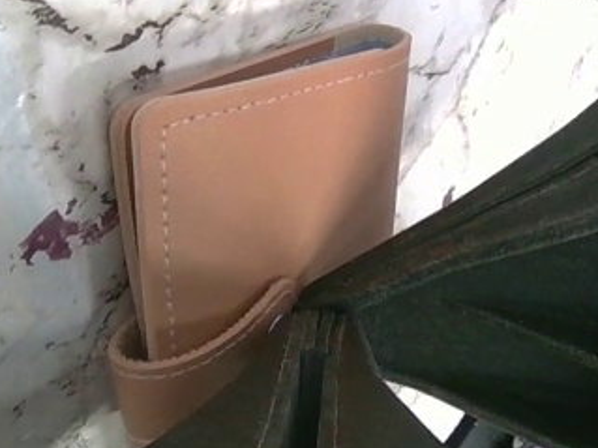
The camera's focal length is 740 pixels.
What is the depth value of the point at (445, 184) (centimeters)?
24 centimeters.
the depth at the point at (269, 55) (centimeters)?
14 centimeters.
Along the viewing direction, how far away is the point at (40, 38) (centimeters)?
11 centimeters.
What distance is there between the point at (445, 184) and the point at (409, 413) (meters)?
0.16 meters.
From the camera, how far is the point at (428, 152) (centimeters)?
22 centimeters.
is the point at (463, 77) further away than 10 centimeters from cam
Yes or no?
Yes.
